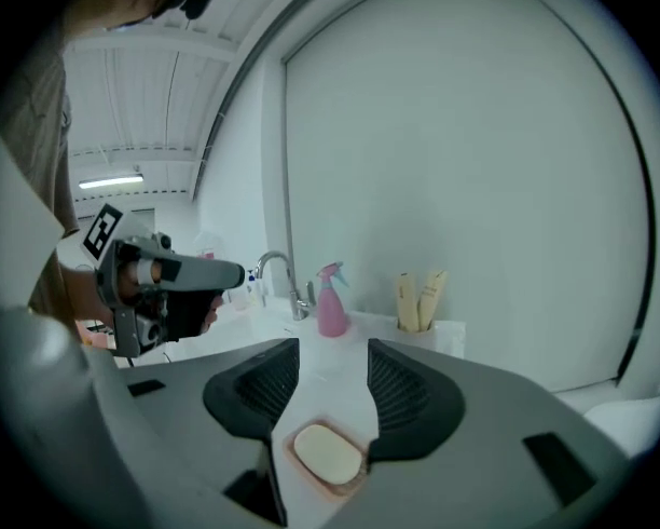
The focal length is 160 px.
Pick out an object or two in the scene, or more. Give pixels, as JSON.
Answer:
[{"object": "pink soap dish", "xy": [333, 489]}]

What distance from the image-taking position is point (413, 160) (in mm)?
429

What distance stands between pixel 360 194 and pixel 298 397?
2.075ft

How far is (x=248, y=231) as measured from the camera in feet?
3.05

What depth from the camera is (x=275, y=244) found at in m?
0.82

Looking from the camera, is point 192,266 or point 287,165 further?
point 287,165

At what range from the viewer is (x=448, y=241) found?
0.41 m

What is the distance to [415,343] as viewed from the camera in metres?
0.29

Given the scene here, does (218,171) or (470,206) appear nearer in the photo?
(470,206)

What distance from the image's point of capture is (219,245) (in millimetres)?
1541

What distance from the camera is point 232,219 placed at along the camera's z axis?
1.14 meters

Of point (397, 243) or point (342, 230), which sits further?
point (342, 230)

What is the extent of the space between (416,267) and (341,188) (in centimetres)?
42.5

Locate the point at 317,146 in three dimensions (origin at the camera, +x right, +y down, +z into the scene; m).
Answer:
(-0.062, -0.566, 0.675)

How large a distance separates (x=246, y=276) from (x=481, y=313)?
0.99m

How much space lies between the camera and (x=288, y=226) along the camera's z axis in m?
0.86

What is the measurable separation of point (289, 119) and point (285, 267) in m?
0.93

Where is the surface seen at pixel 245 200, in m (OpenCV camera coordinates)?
(-0.536, -0.402, 0.922)
